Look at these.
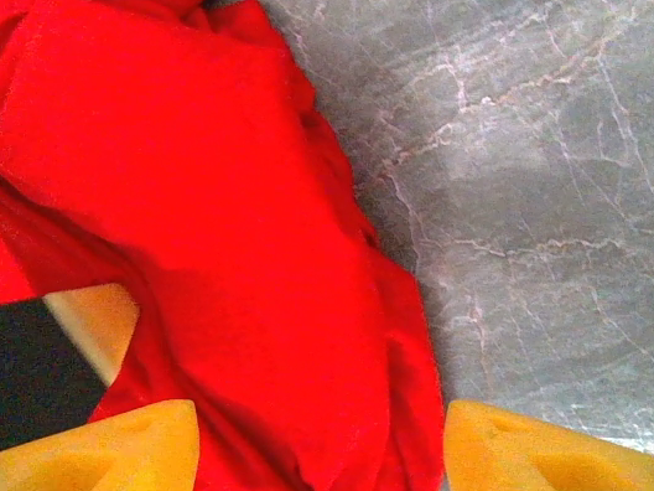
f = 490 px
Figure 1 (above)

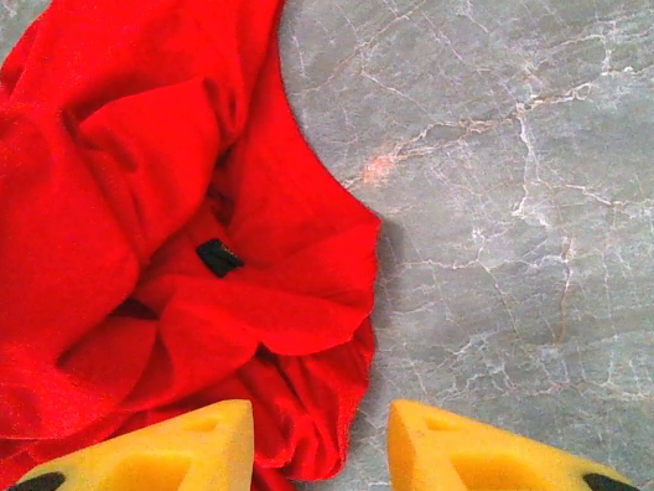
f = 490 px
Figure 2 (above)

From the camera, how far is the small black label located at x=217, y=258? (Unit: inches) 8.3in
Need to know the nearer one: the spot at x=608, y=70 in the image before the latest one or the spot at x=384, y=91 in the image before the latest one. The spot at x=608, y=70 in the image before the latest one
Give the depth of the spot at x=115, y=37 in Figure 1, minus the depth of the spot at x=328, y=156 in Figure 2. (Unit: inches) -3.6in
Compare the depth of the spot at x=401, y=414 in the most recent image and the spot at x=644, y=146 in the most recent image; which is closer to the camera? The spot at x=401, y=414 in the most recent image
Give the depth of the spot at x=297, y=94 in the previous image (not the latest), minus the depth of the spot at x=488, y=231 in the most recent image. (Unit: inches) -1.4in
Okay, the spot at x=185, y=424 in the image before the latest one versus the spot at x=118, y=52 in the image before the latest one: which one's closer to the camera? The spot at x=185, y=424 in the image before the latest one
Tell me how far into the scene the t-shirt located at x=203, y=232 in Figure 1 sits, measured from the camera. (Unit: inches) 5.9in
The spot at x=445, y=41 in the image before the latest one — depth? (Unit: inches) 6.0in
